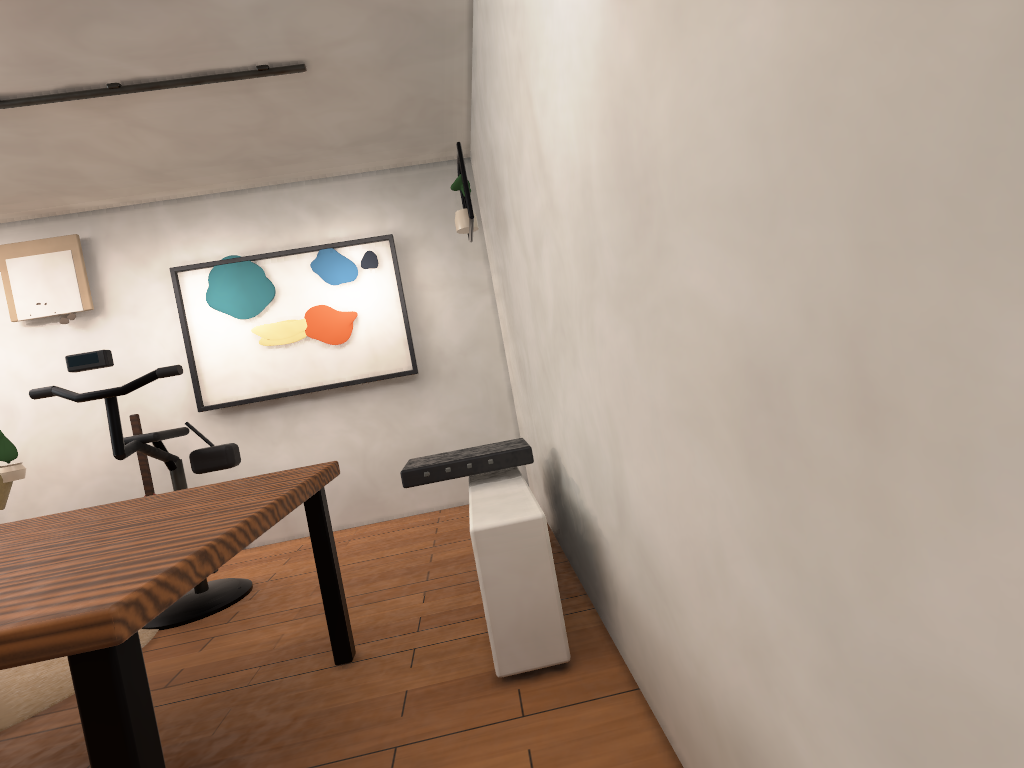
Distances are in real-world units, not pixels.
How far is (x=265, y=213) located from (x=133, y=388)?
1917mm

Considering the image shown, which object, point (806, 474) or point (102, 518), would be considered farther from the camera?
point (102, 518)

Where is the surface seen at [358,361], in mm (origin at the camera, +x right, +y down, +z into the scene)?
(-1162, -170, 3813)

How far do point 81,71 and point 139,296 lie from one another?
181.2cm

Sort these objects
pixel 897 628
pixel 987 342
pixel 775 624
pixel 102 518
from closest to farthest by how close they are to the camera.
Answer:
pixel 987 342
pixel 897 628
pixel 775 624
pixel 102 518

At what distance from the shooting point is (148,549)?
1054 millimetres

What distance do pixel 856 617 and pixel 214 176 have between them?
13.814ft

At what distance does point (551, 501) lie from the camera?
108.98 inches

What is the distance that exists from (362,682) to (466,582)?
0.770 meters

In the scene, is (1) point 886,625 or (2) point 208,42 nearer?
(1) point 886,625

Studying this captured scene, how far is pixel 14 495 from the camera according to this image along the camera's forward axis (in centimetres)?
367.5

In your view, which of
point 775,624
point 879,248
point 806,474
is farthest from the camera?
point 775,624

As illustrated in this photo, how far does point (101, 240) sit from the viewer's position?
3703mm

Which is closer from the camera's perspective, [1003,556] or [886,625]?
[1003,556]

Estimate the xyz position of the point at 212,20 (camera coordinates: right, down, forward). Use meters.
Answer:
(-1.275, -1.547, 2.144)

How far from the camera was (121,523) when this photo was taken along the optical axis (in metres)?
1.435

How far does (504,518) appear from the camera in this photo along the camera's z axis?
1.649 meters

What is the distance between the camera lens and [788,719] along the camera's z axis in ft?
2.190

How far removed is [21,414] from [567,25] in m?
4.629

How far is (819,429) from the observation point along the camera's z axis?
50.5cm

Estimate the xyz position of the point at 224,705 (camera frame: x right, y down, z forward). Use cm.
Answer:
(-102.2, 114.3, 179.1)

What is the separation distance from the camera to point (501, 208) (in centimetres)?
263.4

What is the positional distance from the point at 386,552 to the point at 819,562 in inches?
117.25
